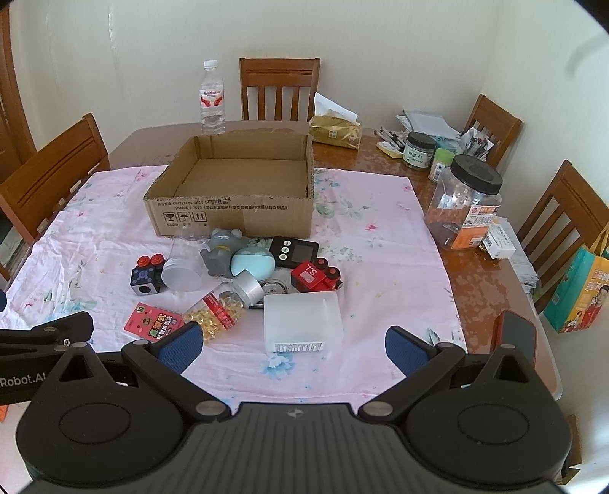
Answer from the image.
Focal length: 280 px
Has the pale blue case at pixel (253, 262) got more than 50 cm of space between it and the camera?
no
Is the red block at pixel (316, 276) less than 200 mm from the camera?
no
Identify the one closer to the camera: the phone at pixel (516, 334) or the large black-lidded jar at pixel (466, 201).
the phone
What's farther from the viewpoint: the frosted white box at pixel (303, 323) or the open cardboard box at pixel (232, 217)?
the open cardboard box
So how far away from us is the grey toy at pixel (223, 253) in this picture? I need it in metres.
0.354 m
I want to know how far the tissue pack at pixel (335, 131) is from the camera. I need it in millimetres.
643 mm
